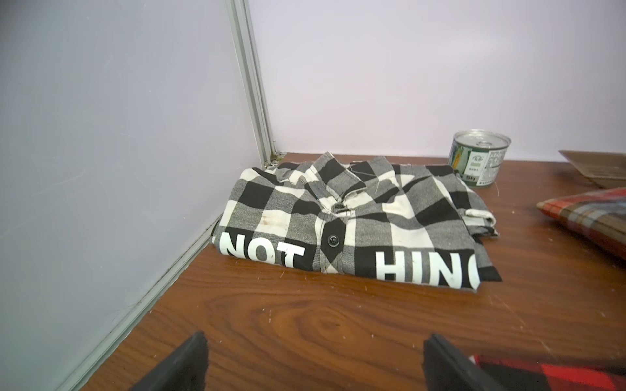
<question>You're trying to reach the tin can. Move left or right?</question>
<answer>Right.</answer>
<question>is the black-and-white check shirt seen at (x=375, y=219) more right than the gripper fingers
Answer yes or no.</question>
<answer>Yes.</answer>
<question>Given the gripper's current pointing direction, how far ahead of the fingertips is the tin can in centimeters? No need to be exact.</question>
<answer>Approximately 25 cm.</answer>
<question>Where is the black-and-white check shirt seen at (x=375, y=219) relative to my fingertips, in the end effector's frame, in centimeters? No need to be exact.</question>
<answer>Right by 7 cm / down by 5 cm / forward by 16 cm.</answer>
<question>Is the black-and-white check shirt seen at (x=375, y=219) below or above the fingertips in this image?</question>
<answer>Above.</answer>
